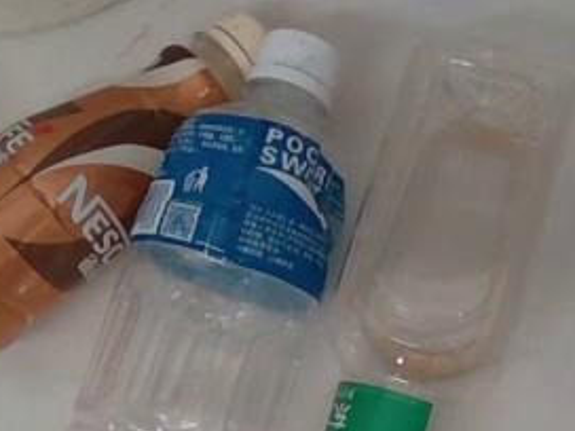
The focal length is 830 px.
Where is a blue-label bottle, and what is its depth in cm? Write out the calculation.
Pixel: (218, 284)
Opposite edges: (133, 225), (328, 289)
Size in pixels = √((328 - 133)² + (289 - 225)²) = 205 px
Actual size ≈ 6.6 cm
Depth = focal length × actual size / size in pixels = 830 × 6.6 / 205 = 26.7 cm
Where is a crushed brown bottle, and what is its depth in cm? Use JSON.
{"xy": [34, 231], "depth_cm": 26.7}
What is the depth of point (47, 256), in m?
0.271
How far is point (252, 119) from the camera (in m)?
0.261
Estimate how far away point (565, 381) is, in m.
0.293
